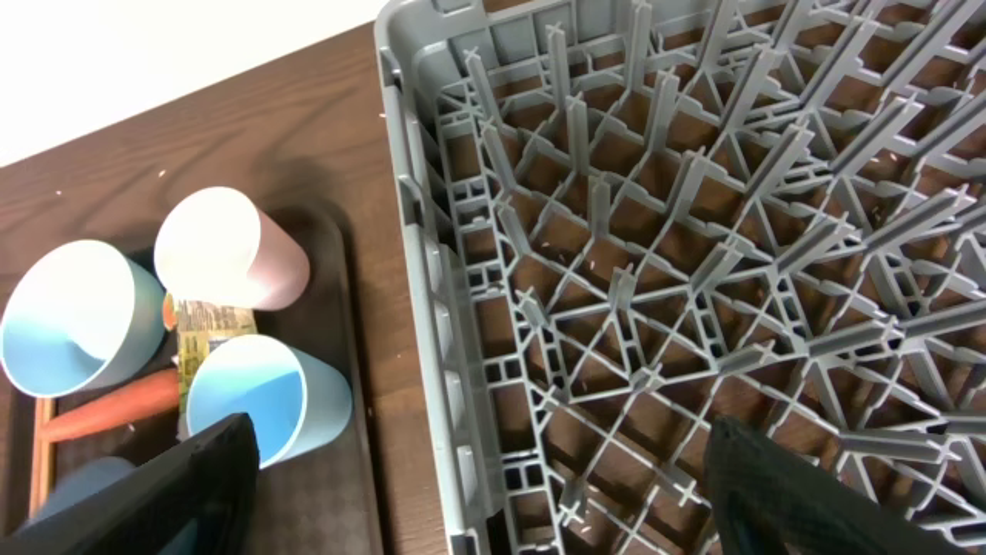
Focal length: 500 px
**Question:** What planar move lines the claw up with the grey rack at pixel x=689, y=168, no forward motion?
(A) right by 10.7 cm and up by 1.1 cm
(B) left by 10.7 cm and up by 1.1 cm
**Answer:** A

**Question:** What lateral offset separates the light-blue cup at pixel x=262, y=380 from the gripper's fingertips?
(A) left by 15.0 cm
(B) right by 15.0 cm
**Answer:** A

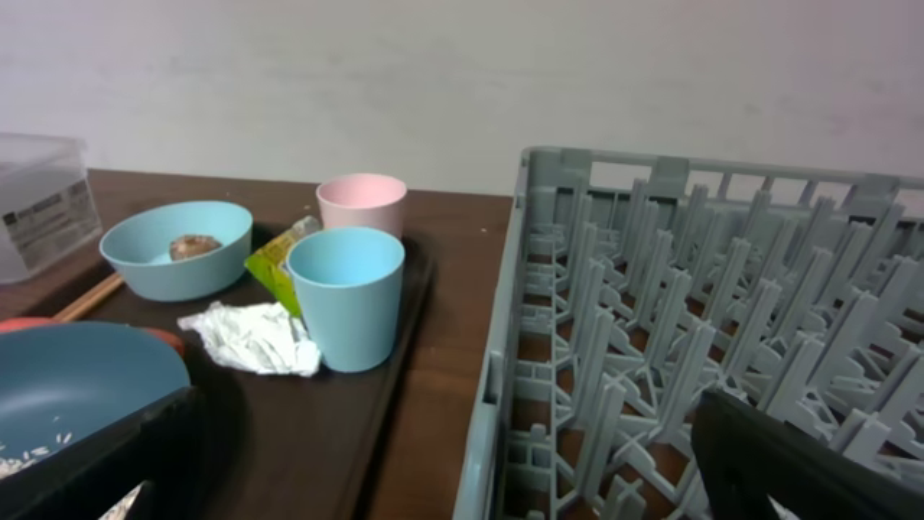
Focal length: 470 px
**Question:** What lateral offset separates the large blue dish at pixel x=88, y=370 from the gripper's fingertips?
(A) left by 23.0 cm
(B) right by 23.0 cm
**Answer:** A

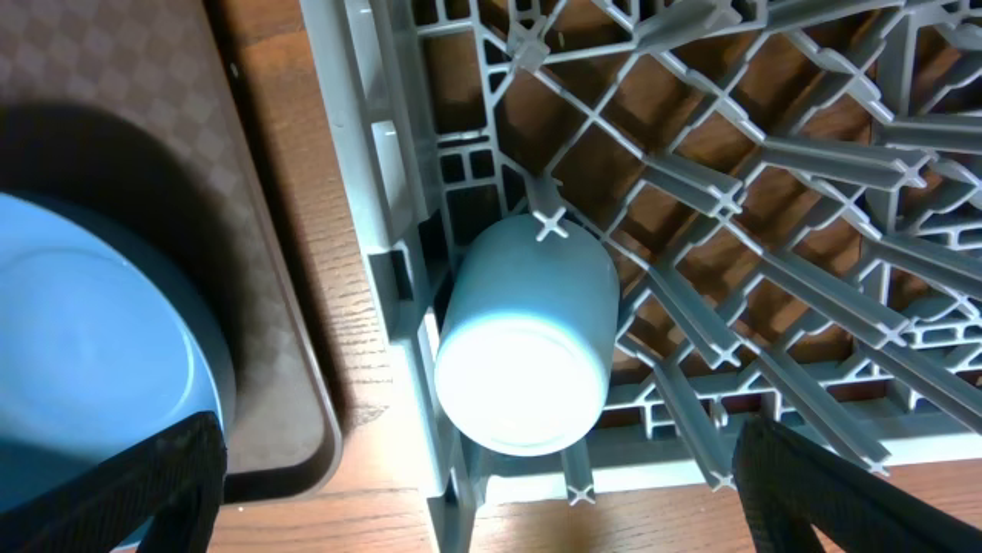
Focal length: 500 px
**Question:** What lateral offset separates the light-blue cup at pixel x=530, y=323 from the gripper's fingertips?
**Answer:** Right by 1.3 cm

